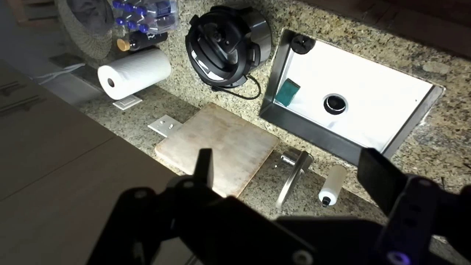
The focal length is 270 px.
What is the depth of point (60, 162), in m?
0.58
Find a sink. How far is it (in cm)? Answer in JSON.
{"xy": [305, 126], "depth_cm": 117.5}
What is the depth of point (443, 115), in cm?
79.8
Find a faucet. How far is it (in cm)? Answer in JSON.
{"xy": [294, 178], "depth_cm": 83.2}
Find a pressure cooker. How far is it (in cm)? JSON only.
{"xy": [221, 46], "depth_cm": 77.4}
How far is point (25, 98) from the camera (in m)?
0.71
